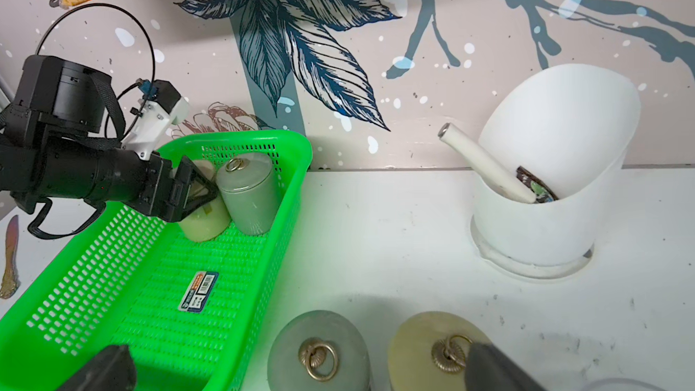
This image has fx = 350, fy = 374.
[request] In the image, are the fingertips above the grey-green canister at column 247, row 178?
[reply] No
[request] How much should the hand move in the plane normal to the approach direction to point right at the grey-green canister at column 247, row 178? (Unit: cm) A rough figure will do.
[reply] 7 centimetres left and 13 centimetres down
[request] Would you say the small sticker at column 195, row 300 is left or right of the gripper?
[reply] Left
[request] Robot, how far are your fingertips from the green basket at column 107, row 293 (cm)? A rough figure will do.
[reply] 44 centimetres
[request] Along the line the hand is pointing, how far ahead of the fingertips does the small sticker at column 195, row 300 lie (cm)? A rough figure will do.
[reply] 26 centimetres
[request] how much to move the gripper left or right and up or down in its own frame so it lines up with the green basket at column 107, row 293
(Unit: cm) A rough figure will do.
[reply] 24 centimetres left and 25 centimetres down
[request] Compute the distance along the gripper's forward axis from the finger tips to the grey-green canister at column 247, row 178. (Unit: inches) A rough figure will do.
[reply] 13 inches
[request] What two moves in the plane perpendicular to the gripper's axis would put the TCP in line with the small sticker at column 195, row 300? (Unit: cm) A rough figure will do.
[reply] 13 centimetres left and 25 centimetres down
